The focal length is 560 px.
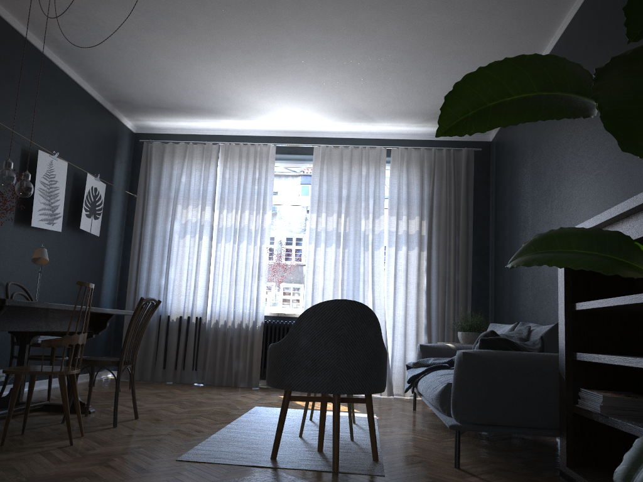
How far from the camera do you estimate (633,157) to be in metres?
2.95

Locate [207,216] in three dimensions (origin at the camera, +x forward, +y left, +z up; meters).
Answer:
(6.46, 1.32, 0.38)

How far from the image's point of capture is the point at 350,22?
14.0ft

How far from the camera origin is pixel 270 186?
6428mm

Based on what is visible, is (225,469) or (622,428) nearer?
(622,428)

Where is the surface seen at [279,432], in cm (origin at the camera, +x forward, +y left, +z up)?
(281, 21, -92)

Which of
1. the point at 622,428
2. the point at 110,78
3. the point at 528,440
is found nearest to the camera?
the point at 622,428

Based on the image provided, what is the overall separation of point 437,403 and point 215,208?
4.01 meters

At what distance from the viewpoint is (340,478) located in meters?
2.50

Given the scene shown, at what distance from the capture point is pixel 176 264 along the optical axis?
6.38m

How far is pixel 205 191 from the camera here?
645 cm

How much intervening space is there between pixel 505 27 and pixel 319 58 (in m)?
1.55

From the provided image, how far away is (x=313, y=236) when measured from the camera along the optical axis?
6.29m

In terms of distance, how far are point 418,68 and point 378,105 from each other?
2.96 ft

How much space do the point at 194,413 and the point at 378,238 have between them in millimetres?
2941

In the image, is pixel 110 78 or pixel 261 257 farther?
pixel 261 257

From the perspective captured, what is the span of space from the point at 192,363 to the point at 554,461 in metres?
4.12

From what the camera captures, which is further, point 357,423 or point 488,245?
point 488,245

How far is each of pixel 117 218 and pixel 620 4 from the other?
536cm

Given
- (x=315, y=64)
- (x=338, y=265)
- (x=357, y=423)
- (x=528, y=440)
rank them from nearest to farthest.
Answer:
(x=528, y=440) → (x=357, y=423) → (x=315, y=64) → (x=338, y=265)

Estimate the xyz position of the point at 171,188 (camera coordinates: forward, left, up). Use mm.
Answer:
(6543, 1767, 721)

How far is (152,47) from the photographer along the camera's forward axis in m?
4.80

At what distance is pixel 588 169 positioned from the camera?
3553 mm
